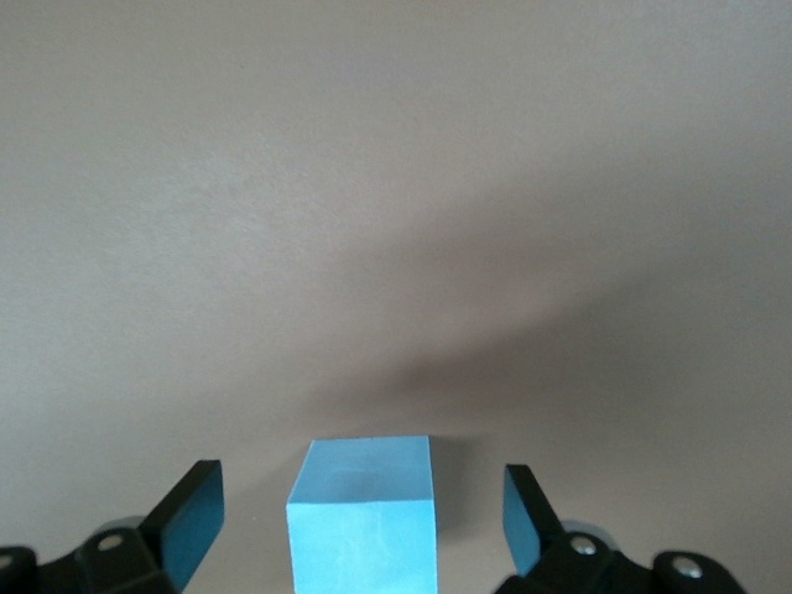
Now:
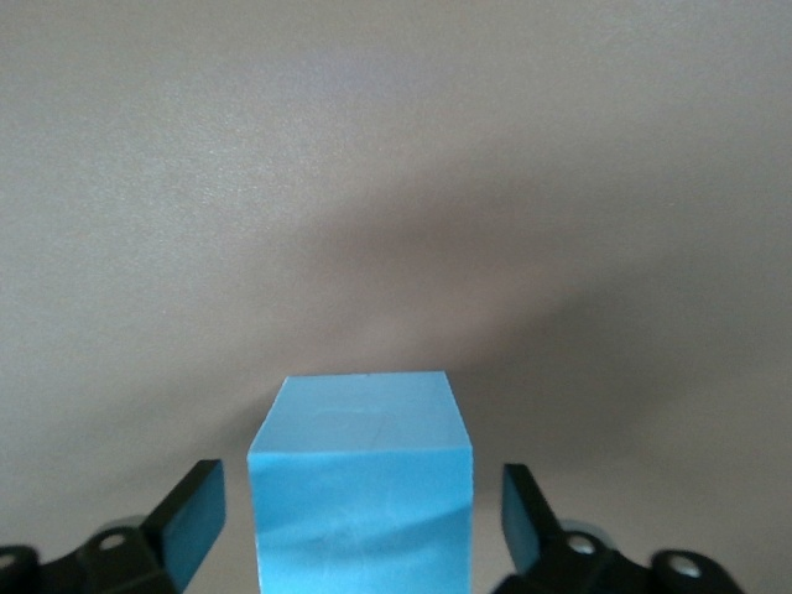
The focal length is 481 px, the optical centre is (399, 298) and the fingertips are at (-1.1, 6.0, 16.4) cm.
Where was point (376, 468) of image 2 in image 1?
[373, 517]
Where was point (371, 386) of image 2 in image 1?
[372, 449]
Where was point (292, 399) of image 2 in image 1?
[316, 459]
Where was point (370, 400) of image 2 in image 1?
[370, 461]
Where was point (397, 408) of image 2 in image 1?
[389, 468]
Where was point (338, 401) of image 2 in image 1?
[349, 462]
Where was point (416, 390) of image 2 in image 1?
[403, 452]
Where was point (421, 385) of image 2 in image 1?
[408, 448]
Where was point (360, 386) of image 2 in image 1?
[364, 449]
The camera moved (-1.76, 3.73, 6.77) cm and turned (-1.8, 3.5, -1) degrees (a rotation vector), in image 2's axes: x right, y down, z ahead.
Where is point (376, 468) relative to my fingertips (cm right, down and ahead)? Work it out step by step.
Same point in image 1: (373, 517)
Lens distortion: small
Without the rotation = (373, 517) rotated by (1.8, -3.5, 1) degrees = (340, 499)
Parallax in x = 340 - 376 = -36 px
Pixels from centre = 340 - 399 = -59 px
Depth = (focal length * move right - pixels from centre * move ahead) / parallax = (481 * (-1.76) - (-59) * 6.77) / (-36) = (-846.56 - (-399.43)) / (-36) = -447.13 / (-36) = 12.4 cm
Right of the camera = (x - centre x) * depth / focal length = (376 - 399) * 12.4 / 481 = -0.6 cm
Down from the camera = (y - centre y) * depth / focal length = (468 - 298) * 12.4 / 481 = 4.4 cm
From the fingertips = (right, down, depth) - fingertips = (-0.6, 4.4, 12.4) - (-1.1, 6.0, 16.4) = (0.5, -1.6, -4.0) cm
Between the fingers? no
